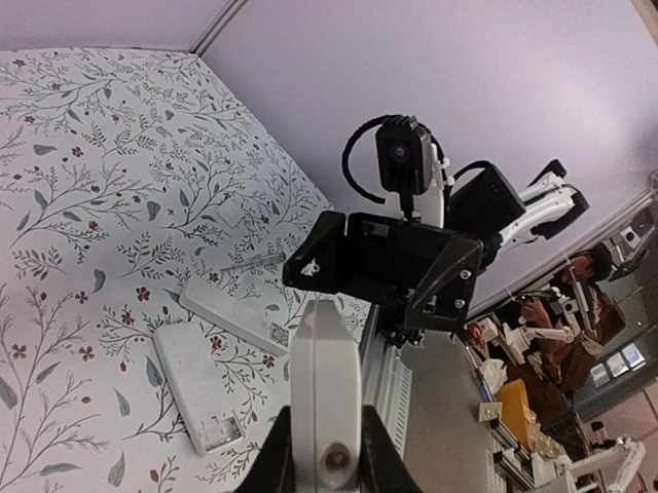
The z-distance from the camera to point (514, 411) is 114.1 centimeters.
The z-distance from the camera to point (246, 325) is 38.4 centimeters.
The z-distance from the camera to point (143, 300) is 32.2 centimeters.
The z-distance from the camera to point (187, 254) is 40.6 centimeters.
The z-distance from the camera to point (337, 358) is 7.3 centimeters.
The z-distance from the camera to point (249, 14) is 73.3 centimeters.
